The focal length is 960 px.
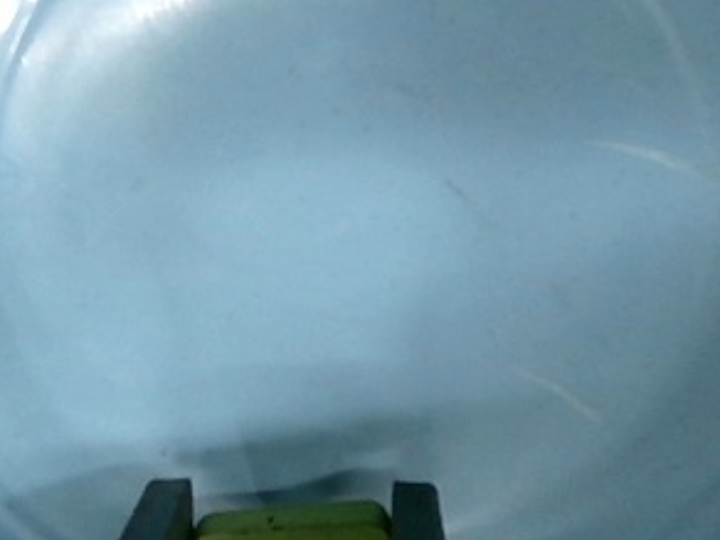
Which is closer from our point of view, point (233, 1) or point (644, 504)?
point (233, 1)

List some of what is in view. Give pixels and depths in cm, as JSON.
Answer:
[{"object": "blue plate", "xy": [366, 50], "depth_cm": 14.5}]

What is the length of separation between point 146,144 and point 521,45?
0.06 m

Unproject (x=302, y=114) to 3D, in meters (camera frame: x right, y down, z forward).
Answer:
(-0.009, -0.024, 0.148)

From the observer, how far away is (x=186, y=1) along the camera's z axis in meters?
0.14

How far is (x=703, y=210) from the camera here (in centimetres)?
15.1

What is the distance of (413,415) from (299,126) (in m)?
0.05

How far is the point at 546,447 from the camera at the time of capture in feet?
0.53

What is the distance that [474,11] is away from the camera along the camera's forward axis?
5.62 inches

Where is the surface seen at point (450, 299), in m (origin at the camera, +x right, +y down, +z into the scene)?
(0.015, 0.005, 0.156)

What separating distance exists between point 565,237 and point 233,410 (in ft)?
0.20

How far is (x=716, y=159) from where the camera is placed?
0.15 meters

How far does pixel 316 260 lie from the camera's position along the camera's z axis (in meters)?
0.15

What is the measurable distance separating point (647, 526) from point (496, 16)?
89mm

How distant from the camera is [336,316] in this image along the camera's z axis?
158 millimetres

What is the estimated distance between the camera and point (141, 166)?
0.495ft
